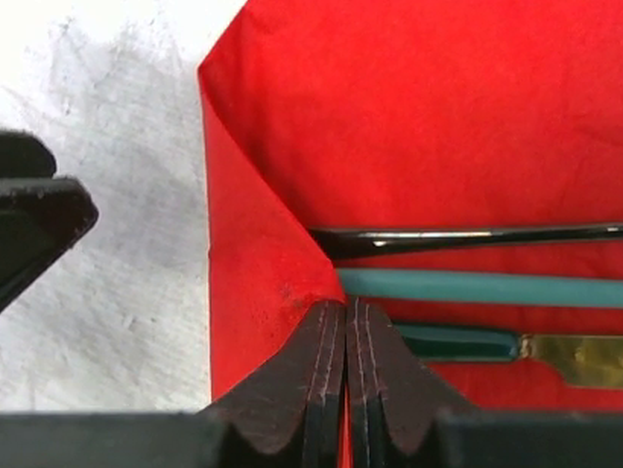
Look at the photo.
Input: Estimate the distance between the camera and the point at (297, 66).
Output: 16.8 centimetres
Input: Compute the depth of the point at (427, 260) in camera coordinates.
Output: 16.4 centimetres
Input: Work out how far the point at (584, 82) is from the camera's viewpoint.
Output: 14.4 centimetres
